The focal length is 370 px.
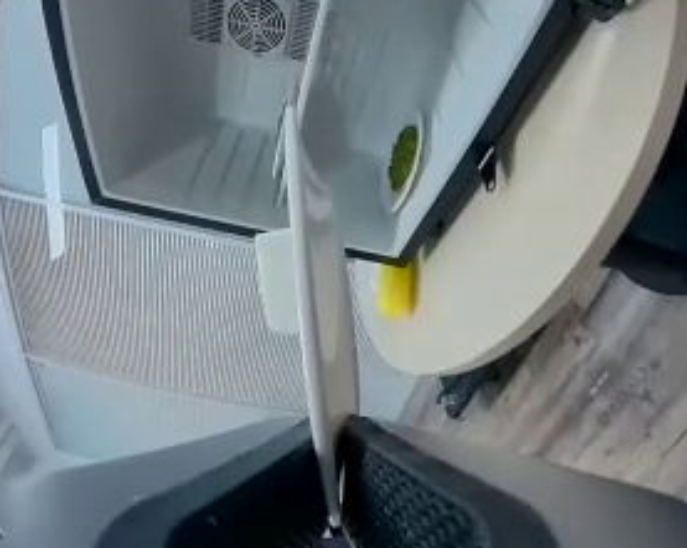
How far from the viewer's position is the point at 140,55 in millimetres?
399

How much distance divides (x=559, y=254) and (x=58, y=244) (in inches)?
80.63

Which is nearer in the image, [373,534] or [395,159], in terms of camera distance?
[373,534]

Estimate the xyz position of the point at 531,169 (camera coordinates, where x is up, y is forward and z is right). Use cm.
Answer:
(9.6, 32.4, 17.8)

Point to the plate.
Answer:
(313,283)

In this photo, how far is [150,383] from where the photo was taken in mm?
2149

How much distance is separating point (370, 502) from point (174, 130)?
581mm

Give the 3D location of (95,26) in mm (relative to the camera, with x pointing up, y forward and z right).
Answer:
(249, 291, -253)

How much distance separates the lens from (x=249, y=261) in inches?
66.94

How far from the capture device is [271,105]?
552 millimetres

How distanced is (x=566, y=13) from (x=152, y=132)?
0.529 meters

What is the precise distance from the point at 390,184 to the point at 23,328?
2.467 m

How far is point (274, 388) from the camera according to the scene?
7.248 ft

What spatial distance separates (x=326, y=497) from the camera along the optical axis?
100 mm

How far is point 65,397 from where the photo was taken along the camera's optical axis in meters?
2.230

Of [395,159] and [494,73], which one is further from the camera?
[395,159]

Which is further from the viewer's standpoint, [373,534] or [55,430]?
[55,430]

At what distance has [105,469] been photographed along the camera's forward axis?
7.0 centimetres
